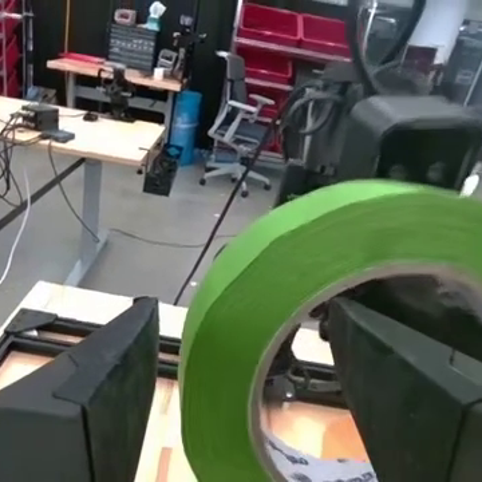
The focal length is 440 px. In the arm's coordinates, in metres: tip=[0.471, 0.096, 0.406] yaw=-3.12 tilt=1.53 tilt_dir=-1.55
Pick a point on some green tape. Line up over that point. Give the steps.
Green tape: pixel (360, 226)
Going straight down, the gripper lands at: (248, 321)
Offset right in the image ≈ 0.023 m
Offset up in the image ≈ 0.005 m
Image right, in the arm's axes = (cos(yaw), sin(yaw)) = (cos(-3.12), sin(-3.12)) = (-1.000, -0.022)
Image up, in the arm's axes = (-sin(yaw), cos(yaw)) = (0.022, -1.000)
Move = offset right × image right + offset up × image up = 0.023 × (-1.000, -0.022) + 0.005 × (0.022, -1.000) = (-0.023, -0.006) m
Target = tip + move = (0.471, 0.096) + (-0.023, -0.006) = (0.448, 0.090) m
Distance to move = √((-0.023)² + (-0.006)²) = 0.024 m
Lined up to begin with (within 0.02 m)? 0.024 ≥ 0.02, so no
